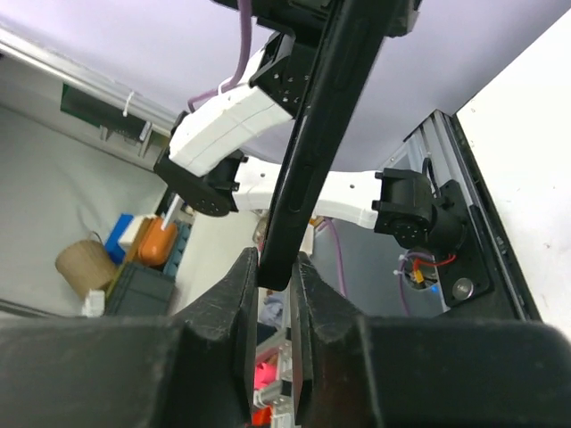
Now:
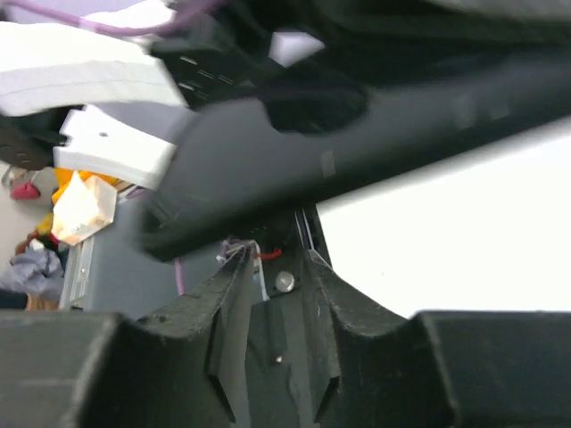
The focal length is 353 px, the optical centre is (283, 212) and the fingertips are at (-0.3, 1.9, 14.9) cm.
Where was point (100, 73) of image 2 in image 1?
[233, 119]
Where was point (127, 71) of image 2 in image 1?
[245, 108]
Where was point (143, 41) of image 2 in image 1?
[245, 81]
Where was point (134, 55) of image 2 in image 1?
[244, 93]
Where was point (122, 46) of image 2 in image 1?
[237, 92]
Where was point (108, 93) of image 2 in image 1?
[245, 135]
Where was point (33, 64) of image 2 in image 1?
[201, 131]
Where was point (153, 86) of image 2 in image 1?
[265, 111]
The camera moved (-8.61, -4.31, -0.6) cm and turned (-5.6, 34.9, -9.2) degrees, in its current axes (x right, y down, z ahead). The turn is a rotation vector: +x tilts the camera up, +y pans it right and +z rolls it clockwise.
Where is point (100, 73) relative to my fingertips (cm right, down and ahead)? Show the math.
Match in image 1: (233, 119)
Lens distortion: small
With the camera's turn undone = (233, 119) rotated by (5.6, -34.9, 9.2) degrees = (-24, 10)
Disparity in x = -24 - 100 = -124 px
Pixels from centre = -24 - 283 = -307 px
Depth = (focal length * move right - pixels from centre * move ahead) / disparity = (353 * (-8.61) - (-307) * (-0.6)) / (-124) = (-3039.33 - 184.2) / (-124) = -3223.53 / (-124) = 26.0 cm
Right of the camera ~ -13.7 cm
Down from the camera ~ -10.4 cm
Offset = (right, down, depth) - fingertips = (-13.7, -10.4, 26.0) - (-0.3, 1.9, 14.9) = (-13.4, -12.3, 11.1) cm
Would the fingertips close on that exact spot? no
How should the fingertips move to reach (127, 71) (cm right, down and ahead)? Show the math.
Match in image 1: (245, 108)
Lens distortion: small
With the camera's turn undone = (245, 108) rotated by (5.6, -34.9, 9.2) degrees = (-1, 2)
Disparity in x = -1 - 127 = -128 px
Pixels from centre = -1 - 283 = -284 px
Depth = (focal length * move right - pixels from centre * move ahead) / disparity = (353 * (-8.61) - (-284) * (-0.6)) / (-128) = (-3039.33 - 170.4) / (-128) = -3209.73 / (-128) = 25.1 cm
Right of the camera ~ -11.3 cm
Down from the camera ~ -10.2 cm
Offset = (right, down, depth) - fingertips = (-11.3, -10.2, 25.1) - (-0.3, 1.9, 14.9) = (-11.0, -12.1, 10.2) cm
Would the fingertips close on that exact spot? no
